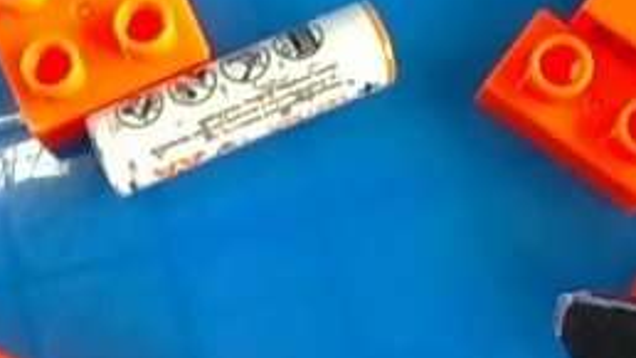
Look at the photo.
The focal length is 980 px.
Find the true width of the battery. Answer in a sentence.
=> Measured across, the battery comes to 1.3 cm.
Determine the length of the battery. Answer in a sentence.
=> The estimated length of the battery is 4.7 cm.
